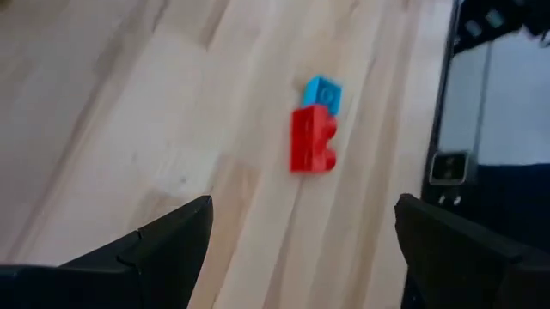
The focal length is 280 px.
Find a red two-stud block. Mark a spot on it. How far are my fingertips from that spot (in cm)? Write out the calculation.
Where the fingertips would meet: pixel (303, 205), depth ≈ 11.0 cm
Red two-stud block: pixel (314, 123), depth ≈ 25.5 cm
Forward = object depth − fingertip depth = 25.5 − 11.0 = 14.5 cm
Right of the fingertips ≈ 2.3 cm
Down from the fingertips ≈ -5.0 cm
Straight-line distance = √(forward² + right² + down²) = √(14.5² + 2.3² + (-5.0)²) = 15.5 cm
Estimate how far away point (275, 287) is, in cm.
25.6
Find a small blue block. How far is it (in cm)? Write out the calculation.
Pixel: (323, 90)
Opposite edges: (305, 89), (340, 99)
Size in the image = √((340 − 305)² + (99 − 89)²) = 36 px
Real size ≈ 3.8 cm
Distance from the camera = focal length × real size ÷ size in the image = 280 × 3.8 ÷ 36 = 29.6 cm
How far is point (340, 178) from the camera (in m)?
0.30
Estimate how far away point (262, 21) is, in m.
0.27
